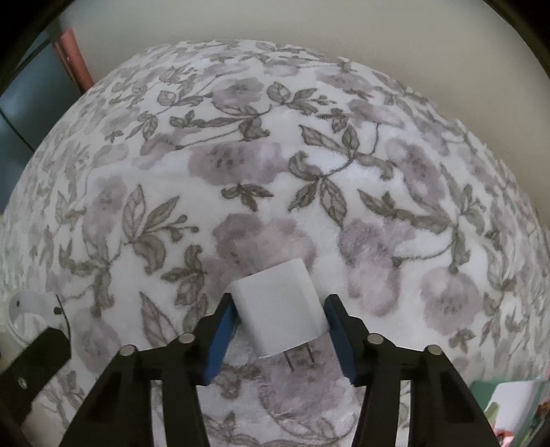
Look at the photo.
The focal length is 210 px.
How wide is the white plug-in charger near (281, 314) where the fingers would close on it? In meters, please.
0.040
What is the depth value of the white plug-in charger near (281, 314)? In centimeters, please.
9.9
